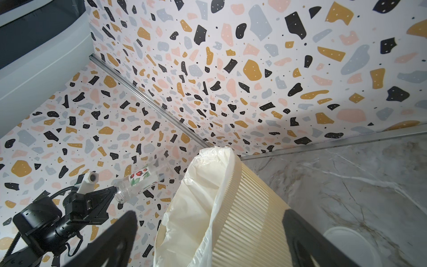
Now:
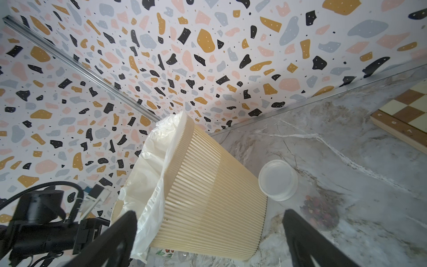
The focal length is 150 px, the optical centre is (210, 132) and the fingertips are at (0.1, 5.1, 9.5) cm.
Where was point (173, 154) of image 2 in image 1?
[222, 201]
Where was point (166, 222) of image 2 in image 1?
out of view
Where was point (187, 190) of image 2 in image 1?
[233, 241]
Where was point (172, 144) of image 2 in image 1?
[220, 190]
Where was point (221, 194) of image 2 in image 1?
[267, 246]
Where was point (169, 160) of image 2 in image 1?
[217, 208]
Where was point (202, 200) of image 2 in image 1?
[248, 252]
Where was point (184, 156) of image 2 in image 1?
[231, 204]
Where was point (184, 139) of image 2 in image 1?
[232, 185]
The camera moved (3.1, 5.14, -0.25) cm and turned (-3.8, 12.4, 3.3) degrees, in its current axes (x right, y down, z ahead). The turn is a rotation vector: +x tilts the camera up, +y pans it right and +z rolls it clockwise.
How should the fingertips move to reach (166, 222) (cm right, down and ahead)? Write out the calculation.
Match in image 1: out of view, so can't triangulate
Depth ~ 22.8 cm
Right of the camera ~ -6.6 cm
Down from the camera ~ 12.7 cm
Offset = (right, down, depth) - fingertips = (-6.6, 12.7, 22.8) - (0.1, 5.1, 9.5) = (-6.7, 7.6, 13.3) cm
Between the fingers? no
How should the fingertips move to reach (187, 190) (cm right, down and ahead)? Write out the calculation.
Match in image 1: (233, 241)
Lens distortion: small, but non-square pixels can throw off triangulation
Depth ~ 25.0 cm
Right of the camera ~ -3.9 cm
Down from the camera ~ 9.0 cm
Offset = (right, down, depth) - fingertips = (-3.9, 9.0, 25.0) - (0.1, 5.1, 9.5) = (-4.0, 3.9, 15.5) cm
Between the fingers? no
